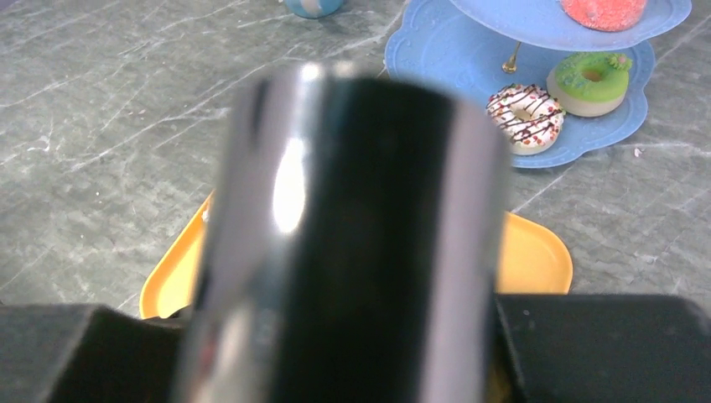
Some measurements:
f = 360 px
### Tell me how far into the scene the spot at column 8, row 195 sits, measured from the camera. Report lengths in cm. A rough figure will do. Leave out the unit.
37

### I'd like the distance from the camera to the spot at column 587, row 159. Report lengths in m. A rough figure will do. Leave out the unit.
0.34

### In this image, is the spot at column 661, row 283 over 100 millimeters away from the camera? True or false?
true

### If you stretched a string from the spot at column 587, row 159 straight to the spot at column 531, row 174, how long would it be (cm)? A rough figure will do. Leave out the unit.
6

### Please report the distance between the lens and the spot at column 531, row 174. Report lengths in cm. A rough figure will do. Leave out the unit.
34

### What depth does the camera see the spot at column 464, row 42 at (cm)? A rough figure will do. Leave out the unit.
40

